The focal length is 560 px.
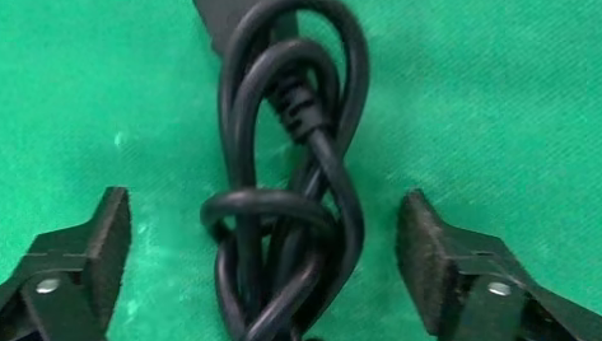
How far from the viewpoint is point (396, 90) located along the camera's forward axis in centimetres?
17.1

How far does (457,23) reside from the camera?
0.171 m

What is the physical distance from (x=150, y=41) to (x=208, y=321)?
0.085 meters

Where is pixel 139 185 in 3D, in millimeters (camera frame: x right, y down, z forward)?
(-48, 4, 160)

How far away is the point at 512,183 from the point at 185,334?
0.107 meters

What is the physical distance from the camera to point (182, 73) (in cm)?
16.1

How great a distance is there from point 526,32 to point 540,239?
0.061m

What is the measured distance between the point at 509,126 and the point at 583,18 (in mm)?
38

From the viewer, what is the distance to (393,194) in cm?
17.1

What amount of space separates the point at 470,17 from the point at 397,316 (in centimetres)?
9.2

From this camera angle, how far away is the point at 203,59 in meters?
0.161

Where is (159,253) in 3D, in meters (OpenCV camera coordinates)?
(-0.042, 0.025, 0.161)

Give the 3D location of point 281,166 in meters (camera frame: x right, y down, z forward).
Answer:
(-0.006, -0.001, 0.161)

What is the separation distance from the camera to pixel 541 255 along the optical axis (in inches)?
6.82

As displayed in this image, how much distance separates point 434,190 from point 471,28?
0.160ft

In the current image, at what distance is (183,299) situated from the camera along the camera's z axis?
162 mm

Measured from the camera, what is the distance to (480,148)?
0.566ft

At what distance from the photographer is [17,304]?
10.3 centimetres
